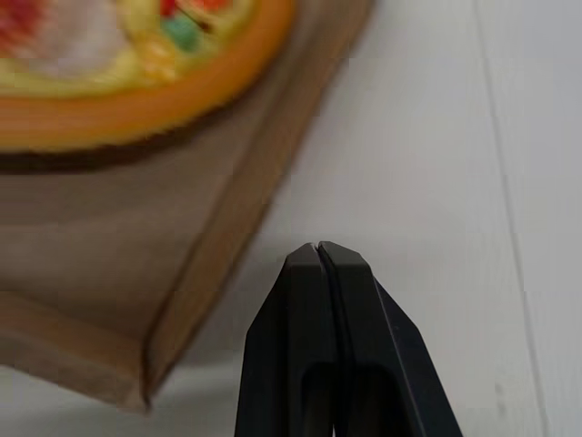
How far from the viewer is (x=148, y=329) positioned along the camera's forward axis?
9.6cm

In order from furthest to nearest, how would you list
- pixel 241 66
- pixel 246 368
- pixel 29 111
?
pixel 241 66 > pixel 29 111 > pixel 246 368

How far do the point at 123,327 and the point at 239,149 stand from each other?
64 mm

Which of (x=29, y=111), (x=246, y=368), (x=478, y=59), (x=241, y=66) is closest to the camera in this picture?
(x=246, y=368)

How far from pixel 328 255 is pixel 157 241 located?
0.052 metres

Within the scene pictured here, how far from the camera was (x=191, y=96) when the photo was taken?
0.353 ft

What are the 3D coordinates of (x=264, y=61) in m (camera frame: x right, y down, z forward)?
(-0.010, -0.059, 0.131)

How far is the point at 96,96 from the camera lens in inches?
3.84

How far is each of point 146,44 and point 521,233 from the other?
171 mm

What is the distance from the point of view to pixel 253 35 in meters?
0.130

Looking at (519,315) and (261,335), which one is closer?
(261,335)

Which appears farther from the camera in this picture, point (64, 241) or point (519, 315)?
point (519, 315)

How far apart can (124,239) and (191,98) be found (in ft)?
0.152

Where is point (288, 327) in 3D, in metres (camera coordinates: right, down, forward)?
(-0.001, 0.019, 0.062)

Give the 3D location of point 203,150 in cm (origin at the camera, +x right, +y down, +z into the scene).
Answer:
(-3.0, -2.3, 11.9)

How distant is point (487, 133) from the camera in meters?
0.172

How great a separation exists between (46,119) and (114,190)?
2.6cm

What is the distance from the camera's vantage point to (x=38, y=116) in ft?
0.302

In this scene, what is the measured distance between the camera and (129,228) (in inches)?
4.08

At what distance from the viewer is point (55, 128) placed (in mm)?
92

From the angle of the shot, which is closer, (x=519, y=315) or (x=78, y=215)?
(x=78, y=215)

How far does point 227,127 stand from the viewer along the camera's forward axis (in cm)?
12.4
